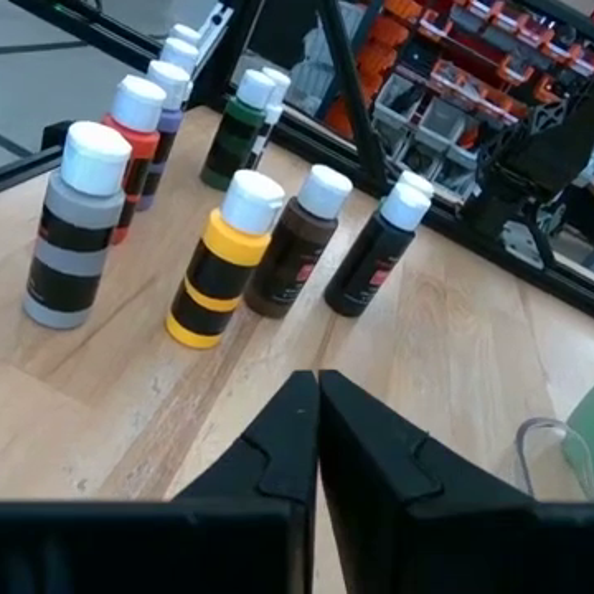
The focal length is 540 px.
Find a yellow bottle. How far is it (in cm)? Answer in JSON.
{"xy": [235, 240], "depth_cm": 25.9}
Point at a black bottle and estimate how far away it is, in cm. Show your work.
Pixel: (385, 238)
Endpoints: (336, 311), (416, 190)
Apparent span = sqrt((416 - 336)^2 + (311 - 190)^2) = 145 px
True span: about 10.0 cm
Depth = focal length * true span / apparent span = 540 * 10.0 / 145 = 37.2 cm
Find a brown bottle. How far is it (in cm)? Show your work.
Pixel: (309, 223)
Endpoints: (263, 314), (334, 171)
Apparent span = sqrt((334 - 263)^2 + (314 - 171)^2) = 160 px
True span: about 9.9 cm
Depth = focal length * true span / apparent span = 540 * 9.9 / 160 = 33.4 cm
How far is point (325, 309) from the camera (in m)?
0.39
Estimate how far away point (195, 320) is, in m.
0.29
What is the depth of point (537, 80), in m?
1.91
